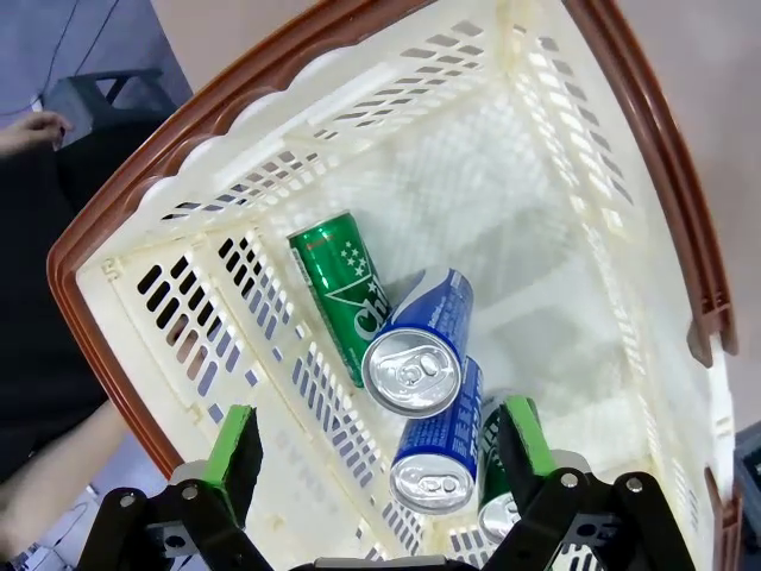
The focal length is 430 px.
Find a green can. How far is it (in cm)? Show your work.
Pixel: (338, 297)
Opposite edges: (321, 313), (380, 288)
Size in the image = sqrt((380 - 321)^2 + (313 - 288)^2) = 64 px
Real size ≈ 4.7 cm
Distance = focal length * real size / size in the image = 430 * 4.7 / 64 = 31.6 cm
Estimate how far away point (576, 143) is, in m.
0.19
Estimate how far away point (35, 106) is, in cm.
135.5
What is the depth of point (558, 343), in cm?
32.7
